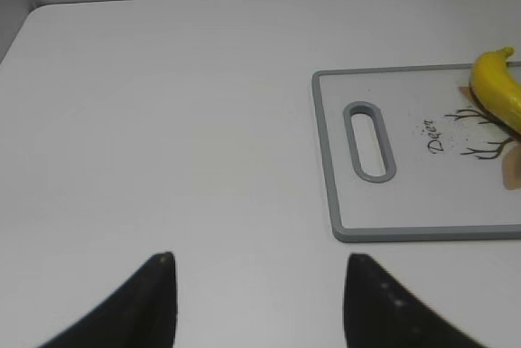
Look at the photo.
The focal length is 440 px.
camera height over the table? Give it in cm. The camera is at 33.8cm.
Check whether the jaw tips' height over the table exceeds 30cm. No.
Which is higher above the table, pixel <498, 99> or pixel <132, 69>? It's pixel <498, 99>.
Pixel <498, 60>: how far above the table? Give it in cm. Its height is 3.5cm.
